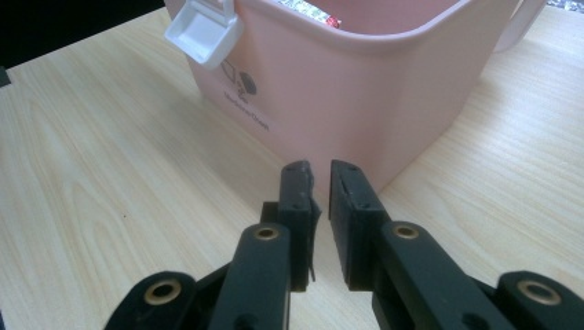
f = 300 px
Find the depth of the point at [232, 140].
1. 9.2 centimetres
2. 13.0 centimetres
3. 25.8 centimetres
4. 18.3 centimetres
3
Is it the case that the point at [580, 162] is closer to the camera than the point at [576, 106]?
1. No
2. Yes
2
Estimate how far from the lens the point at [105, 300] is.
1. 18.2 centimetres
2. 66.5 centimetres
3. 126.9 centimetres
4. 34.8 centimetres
1
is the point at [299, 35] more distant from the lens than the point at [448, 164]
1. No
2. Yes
1
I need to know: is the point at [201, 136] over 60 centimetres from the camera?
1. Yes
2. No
2
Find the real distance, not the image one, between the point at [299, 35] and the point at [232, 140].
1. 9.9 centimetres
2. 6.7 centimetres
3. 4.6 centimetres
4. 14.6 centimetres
4
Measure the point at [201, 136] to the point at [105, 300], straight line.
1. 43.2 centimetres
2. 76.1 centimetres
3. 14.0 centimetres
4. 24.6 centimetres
3
